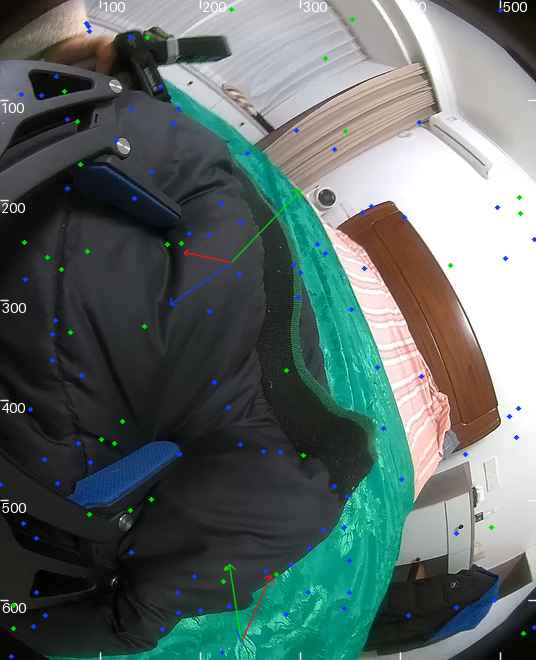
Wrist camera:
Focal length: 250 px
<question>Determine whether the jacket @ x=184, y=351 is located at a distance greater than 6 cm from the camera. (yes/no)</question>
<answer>yes</answer>
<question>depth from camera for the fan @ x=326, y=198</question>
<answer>The depth is 201.5 cm.</answer>
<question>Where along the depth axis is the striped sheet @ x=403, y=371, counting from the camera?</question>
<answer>Somewhere near 115.7 cm.</answer>
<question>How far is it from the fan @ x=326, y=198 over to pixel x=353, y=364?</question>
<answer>Around 204.0 cm, point to point.</answer>
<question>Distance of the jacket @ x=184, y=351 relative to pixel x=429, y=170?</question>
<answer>Just about 264.5 cm.</answer>
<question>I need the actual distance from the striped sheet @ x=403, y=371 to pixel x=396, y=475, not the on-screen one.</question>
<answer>My estimate is 78.2 cm.</answer>
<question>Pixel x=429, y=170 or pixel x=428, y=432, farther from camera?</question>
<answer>Pixel x=429, y=170 is further away.</answer>
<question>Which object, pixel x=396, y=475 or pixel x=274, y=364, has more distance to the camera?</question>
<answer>Pixel x=396, y=475 is the farther one.</answer>
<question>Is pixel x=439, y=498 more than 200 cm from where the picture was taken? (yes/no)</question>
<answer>no</answer>
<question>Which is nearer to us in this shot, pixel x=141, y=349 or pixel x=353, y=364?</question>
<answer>That's pixel x=141, y=349.</answer>
